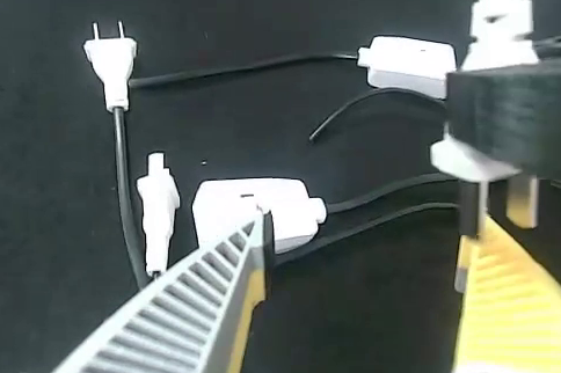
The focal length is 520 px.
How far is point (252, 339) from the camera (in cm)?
19.9
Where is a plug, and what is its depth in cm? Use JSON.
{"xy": [155, 188], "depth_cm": 20.7}
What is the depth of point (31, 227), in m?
0.20
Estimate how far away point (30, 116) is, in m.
0.23
